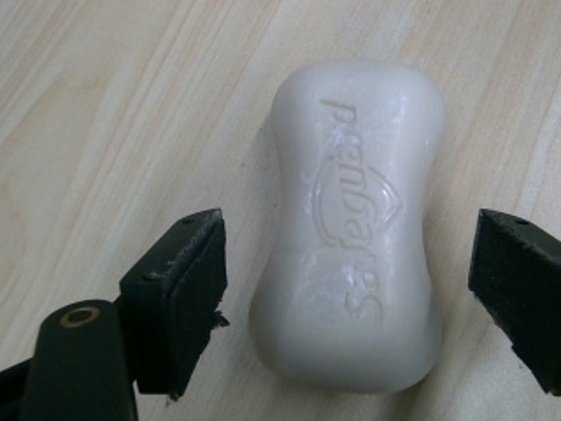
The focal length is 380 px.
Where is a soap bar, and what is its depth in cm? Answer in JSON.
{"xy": [344, 328], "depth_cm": 9.1}
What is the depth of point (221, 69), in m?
0.14
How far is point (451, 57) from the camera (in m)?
0.13
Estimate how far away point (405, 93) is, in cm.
10.3
